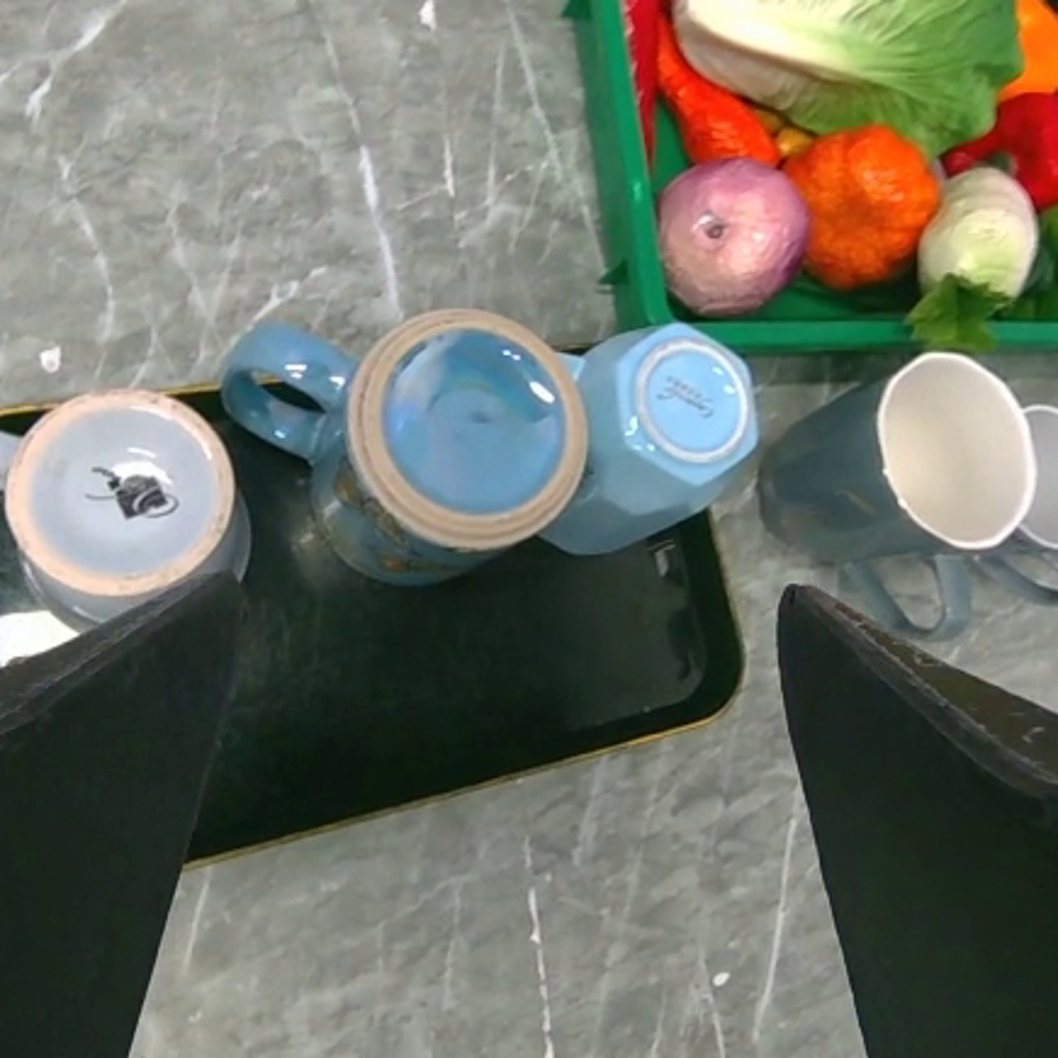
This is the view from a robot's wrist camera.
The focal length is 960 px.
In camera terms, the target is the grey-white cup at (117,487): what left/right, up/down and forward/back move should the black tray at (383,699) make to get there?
Left by 6.7 cm, up by 9.0 cm, back by 10.1 cm

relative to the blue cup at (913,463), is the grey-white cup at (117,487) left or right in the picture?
Left

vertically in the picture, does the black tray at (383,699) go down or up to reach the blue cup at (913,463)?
Up

